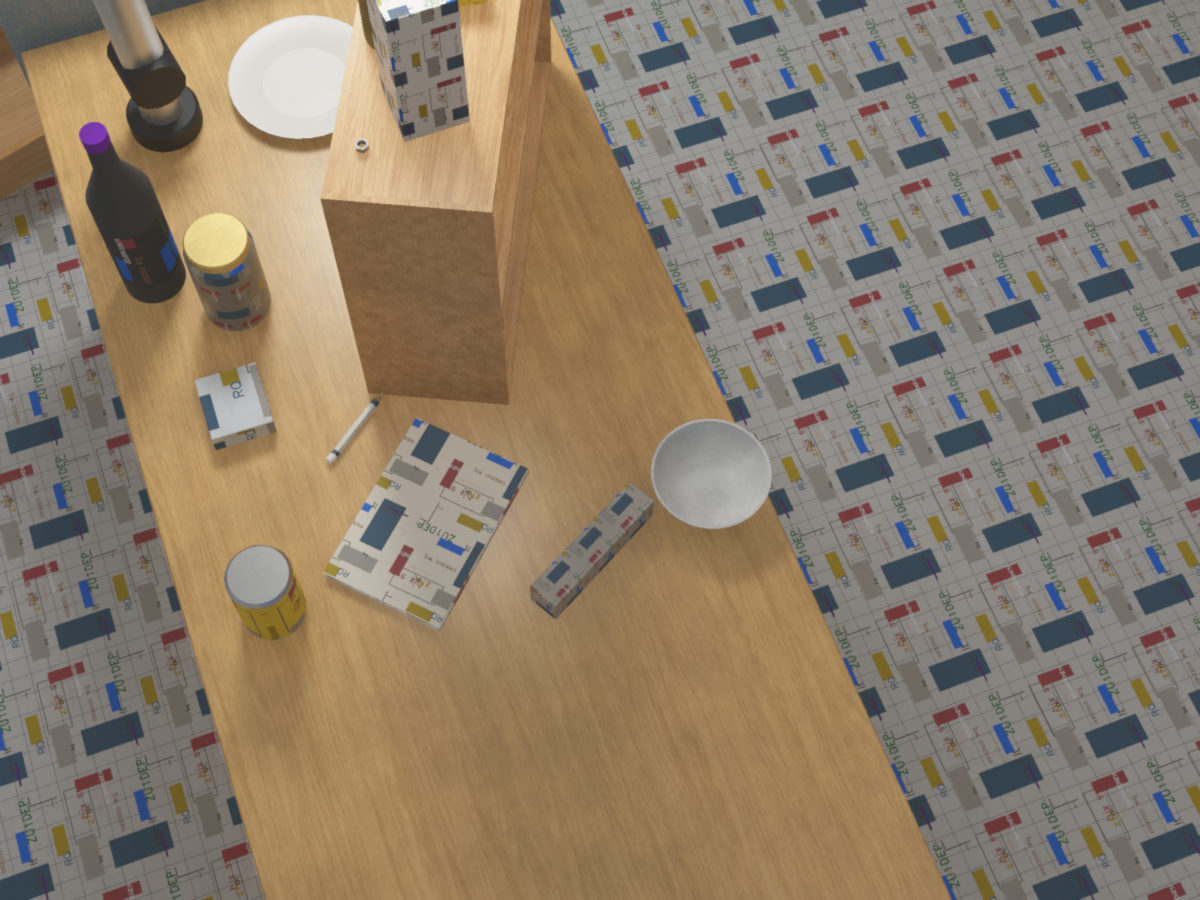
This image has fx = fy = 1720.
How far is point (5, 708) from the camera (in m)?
2.614
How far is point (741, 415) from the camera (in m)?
2.837
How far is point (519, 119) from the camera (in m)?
1.982
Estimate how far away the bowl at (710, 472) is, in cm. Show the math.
Real size ≈ 13.5 cm
Endpoints: (670, 432), (752, 514)
Size in the image = √((752 - 670)² + (514 - 432)²) = 116 px
Distance from the camera = focal length × real size / size in the image = 1720 × 13.5 / 116 = 200.2 cm
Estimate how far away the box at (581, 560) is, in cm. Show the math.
Real size ≈ 17.8 cm
Endpoints: (539, 606), (644, 493)
Size in the image = √((644 - 539)² + (606 - 493)²) = 154 px
Distance from the camera = focal length × real size / size in the image = 1720 × 17.8 / 154 = 198.8 cm
